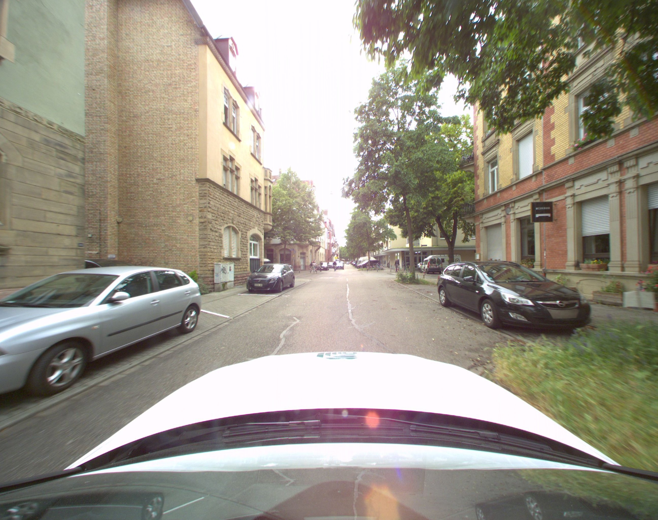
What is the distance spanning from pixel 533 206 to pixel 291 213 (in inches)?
996

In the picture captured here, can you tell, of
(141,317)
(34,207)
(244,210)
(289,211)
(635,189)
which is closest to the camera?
(141,317)

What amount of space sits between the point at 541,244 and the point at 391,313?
838 centimetres

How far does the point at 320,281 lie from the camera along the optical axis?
1935 cm

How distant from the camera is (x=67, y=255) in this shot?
5914mm

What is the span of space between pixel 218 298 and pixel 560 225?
13716 mm

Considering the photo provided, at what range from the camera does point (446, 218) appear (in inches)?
1194

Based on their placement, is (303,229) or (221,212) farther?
(303,229)

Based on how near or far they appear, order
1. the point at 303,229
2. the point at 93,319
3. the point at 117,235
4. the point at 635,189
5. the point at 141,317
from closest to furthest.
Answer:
the point at 93,319 < the point at 141,317 < the point at 635,189 < the point at 117,235 < the point at 303,229

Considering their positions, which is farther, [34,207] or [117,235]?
[117,235]

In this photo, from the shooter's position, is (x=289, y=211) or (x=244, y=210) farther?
(x=289, y=211)

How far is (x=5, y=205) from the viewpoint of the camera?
192 inches

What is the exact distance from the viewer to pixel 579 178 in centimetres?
861

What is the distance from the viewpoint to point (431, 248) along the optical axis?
35.5 m

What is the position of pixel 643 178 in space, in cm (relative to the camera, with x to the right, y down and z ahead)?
(851, -216, 675)

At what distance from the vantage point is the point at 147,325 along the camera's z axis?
411cm

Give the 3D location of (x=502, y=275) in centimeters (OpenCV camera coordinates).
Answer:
(492, 49, 719)

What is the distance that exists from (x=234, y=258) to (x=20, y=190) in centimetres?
949

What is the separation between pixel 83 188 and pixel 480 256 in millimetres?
18023

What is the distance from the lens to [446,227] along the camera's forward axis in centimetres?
3247

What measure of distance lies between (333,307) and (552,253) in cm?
906

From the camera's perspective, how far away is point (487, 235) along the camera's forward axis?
588 inches

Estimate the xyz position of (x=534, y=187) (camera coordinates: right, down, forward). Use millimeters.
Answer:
(8883, -3104, 10889)
